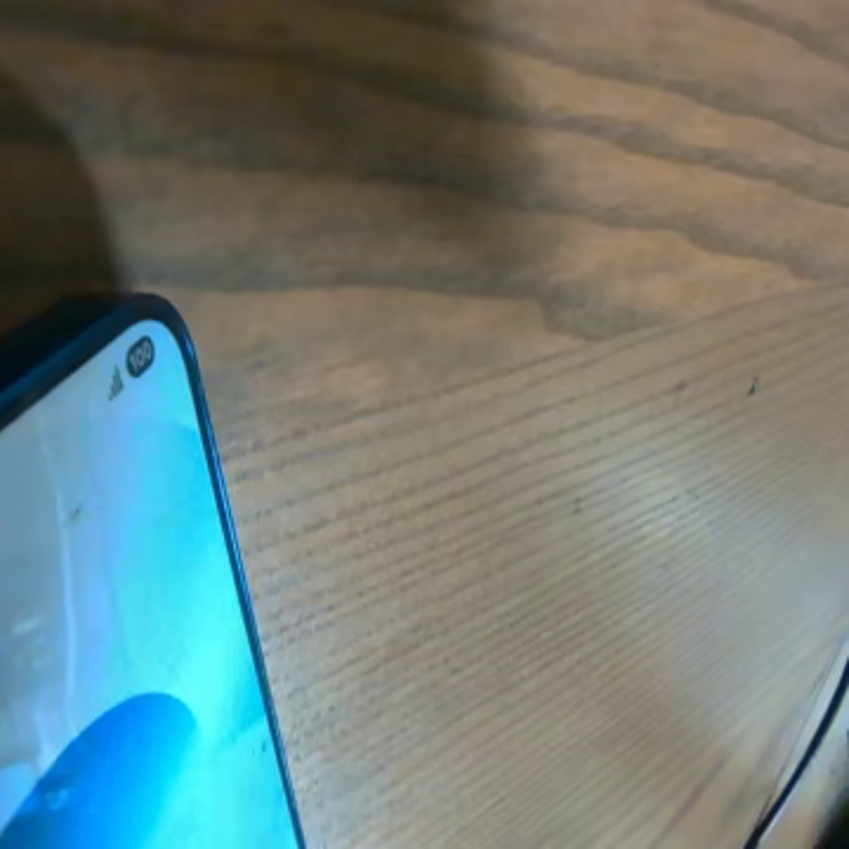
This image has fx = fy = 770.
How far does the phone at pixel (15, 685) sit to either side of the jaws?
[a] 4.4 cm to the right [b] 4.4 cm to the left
[b]
